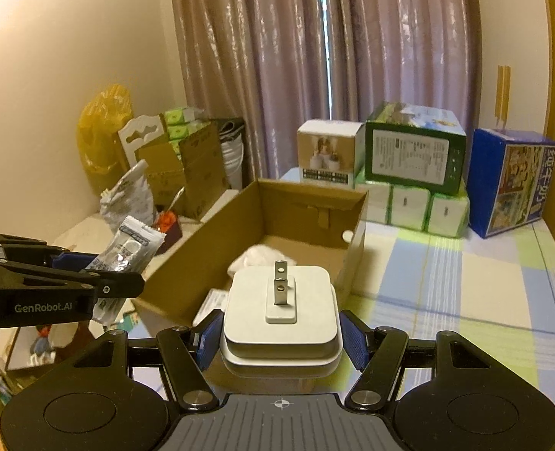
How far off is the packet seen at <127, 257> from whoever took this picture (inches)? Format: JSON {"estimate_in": 8}
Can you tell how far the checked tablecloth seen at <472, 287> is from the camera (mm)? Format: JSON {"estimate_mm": 417}
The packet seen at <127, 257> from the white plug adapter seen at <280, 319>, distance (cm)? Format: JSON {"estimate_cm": 14}
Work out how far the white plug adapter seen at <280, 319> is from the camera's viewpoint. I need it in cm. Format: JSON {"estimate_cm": 12}
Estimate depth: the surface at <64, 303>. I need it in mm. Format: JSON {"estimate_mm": 110}
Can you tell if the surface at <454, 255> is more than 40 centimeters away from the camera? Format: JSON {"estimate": true}
